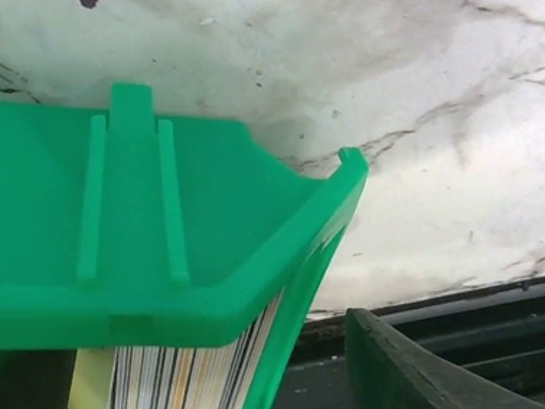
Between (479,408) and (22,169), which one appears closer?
(479,408)

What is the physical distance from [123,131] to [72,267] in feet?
0.150

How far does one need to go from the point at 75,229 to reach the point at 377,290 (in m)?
0.141

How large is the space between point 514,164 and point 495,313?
86mm

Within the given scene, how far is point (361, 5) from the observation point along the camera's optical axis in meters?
0.146

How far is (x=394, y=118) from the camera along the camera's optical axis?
0.169 metres

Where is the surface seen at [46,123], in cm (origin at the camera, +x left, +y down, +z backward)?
(5.6, -2.0, -13.8)

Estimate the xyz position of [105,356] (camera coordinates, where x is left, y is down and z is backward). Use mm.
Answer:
(44, 41, -146)

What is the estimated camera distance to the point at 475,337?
25.3cm

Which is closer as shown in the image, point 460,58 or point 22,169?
point 22,169

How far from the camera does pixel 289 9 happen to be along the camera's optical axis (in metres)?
0.143

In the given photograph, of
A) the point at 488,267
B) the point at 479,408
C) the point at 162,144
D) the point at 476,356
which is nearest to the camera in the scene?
the point at 479,408

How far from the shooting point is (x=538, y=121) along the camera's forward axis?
179mm

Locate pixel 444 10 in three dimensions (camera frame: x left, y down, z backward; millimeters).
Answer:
(-44, -49, -151)

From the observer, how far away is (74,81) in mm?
144

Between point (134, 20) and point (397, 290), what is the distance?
0.458ft

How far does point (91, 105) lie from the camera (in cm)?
14.9

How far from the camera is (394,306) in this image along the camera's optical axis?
22.7 cm

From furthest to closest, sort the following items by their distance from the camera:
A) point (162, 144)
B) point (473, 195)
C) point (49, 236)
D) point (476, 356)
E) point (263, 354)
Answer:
point (476, 356) → point (473, 195) → point (263, 354) → point (162, 144) → point (49, 236)

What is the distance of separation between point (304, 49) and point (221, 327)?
8.7 centimetres

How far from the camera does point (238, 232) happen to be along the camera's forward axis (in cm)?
11.3

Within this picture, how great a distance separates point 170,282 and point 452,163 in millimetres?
120

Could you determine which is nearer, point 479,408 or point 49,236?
point 479,408
